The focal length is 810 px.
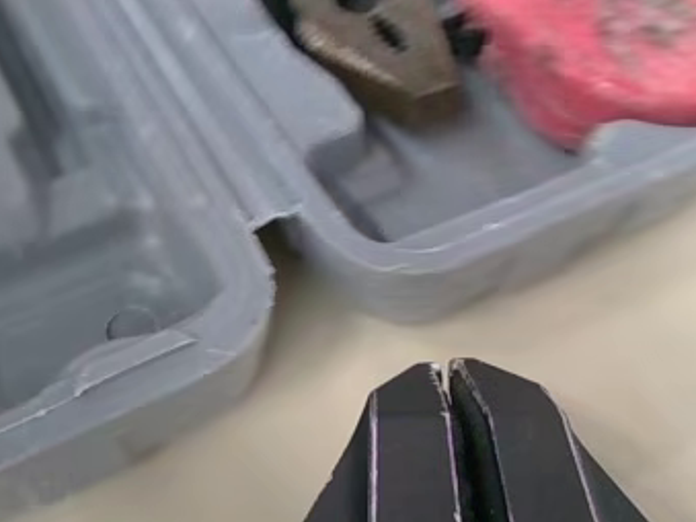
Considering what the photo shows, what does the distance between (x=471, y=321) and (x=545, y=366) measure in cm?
1.4

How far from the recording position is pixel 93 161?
13.2cm

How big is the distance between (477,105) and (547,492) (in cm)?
9.5

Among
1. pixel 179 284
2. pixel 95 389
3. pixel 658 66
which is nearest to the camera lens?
pixel 95 389

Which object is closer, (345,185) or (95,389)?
(95,389)

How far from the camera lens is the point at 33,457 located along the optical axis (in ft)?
0.313

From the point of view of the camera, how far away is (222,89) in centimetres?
13.5

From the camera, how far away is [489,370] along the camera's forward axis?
8.9cm

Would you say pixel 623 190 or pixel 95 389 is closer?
pixel 95 389

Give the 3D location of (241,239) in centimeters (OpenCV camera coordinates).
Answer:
(-1.5, -0.3, 11.6)

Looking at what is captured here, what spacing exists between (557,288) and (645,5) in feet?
0.187

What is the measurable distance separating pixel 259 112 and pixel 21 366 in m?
0.054

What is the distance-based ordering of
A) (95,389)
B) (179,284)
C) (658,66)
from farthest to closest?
(658,66)
(179,284)
(95,389)

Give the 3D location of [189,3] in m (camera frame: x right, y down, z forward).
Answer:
(-0.028, -0.046, 0.149)

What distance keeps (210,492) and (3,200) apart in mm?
55

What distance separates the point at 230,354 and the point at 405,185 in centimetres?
4.6

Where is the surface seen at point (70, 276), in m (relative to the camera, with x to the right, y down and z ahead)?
(-0.042, 0.002, 0.123)

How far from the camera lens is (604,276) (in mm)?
141

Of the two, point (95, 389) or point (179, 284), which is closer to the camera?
point (95, 389)

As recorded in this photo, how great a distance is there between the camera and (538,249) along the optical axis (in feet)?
0.419

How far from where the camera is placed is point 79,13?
14.3 centimetres

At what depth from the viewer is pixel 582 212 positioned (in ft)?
0.412

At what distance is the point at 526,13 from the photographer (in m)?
0.151
